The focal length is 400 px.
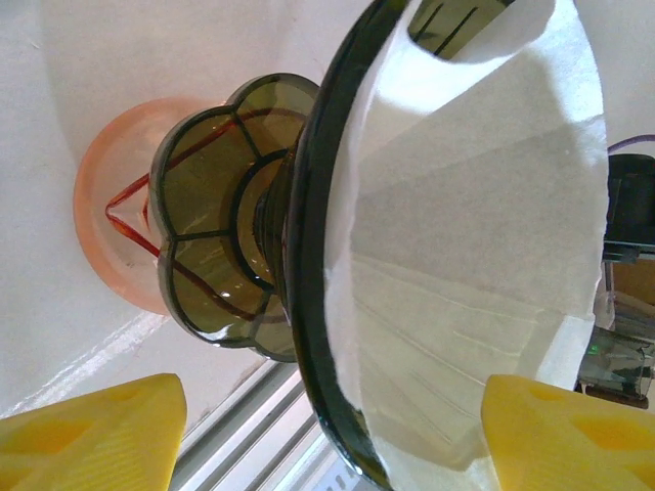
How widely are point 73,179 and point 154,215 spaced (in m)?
0.087

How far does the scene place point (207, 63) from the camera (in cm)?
20.6

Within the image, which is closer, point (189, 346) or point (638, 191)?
point (189, 346)

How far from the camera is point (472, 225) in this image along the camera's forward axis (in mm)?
127

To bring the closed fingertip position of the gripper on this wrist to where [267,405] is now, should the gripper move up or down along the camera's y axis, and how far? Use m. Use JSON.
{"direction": "down", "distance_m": 0.067}

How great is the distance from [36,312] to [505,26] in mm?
198

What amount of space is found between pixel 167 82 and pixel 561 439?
0.206m

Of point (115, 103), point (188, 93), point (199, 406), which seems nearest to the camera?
point (115, 103)

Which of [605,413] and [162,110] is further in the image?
[162,110]

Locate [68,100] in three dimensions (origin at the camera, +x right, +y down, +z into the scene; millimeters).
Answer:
(-110, -61, 168)

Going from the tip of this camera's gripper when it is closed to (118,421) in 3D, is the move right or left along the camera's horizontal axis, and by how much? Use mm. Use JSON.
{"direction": "left", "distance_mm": 38}

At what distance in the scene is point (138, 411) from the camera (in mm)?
74

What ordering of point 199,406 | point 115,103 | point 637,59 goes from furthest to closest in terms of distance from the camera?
point 637,59 > point 199,406 > point 115,103

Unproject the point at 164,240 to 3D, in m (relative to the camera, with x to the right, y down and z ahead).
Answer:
(-0.047, -0.001, 0.115)

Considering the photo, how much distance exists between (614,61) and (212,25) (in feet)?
1.920

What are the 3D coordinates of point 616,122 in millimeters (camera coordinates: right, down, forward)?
(426, -181, 588)

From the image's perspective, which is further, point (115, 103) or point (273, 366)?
point (273, 366)

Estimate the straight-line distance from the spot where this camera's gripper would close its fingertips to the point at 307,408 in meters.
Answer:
0.201

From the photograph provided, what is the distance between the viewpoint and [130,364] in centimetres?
19.7

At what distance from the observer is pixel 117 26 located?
6.96 inches

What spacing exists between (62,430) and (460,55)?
0.367ft

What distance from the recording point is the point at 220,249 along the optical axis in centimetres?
12.4

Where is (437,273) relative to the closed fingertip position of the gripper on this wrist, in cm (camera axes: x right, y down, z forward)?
(3.3, -2.6, 3.3)

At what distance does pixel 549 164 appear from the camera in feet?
0.403

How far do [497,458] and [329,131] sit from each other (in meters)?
0.079

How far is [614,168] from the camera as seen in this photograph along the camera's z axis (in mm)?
318

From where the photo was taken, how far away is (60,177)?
17.0 cm
